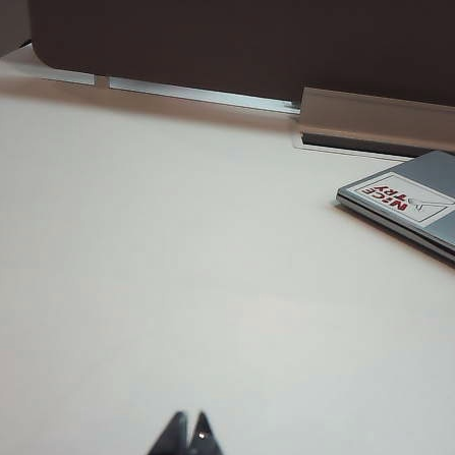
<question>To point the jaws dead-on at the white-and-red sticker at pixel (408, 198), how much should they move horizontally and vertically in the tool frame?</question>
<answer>18.7cm to the right; 11.3cm down</answer>
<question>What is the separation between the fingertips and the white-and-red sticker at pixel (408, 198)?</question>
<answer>44.3cm</answer>
